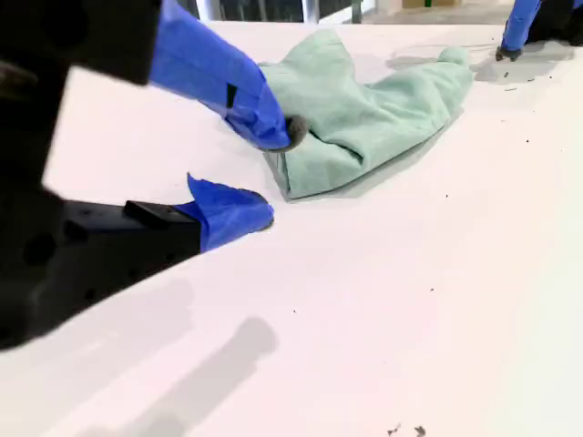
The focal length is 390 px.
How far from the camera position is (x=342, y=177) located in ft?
0.747

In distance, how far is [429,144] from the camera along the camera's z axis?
0.274 m

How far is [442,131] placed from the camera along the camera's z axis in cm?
29.0
